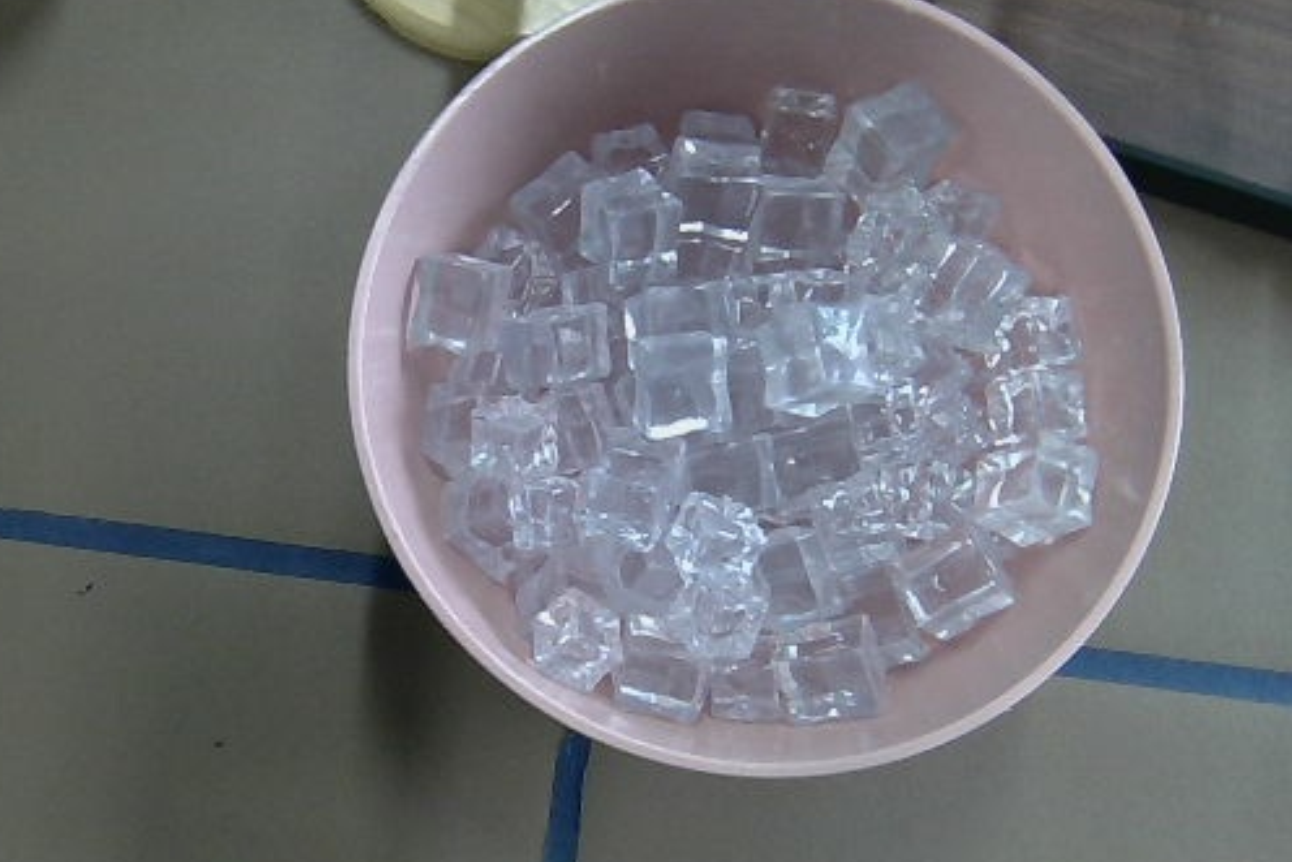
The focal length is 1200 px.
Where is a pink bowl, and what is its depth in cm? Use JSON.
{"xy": [644, 55], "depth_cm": 31.8}
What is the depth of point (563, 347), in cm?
32.7
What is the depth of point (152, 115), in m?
0.398
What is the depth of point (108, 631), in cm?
37.9
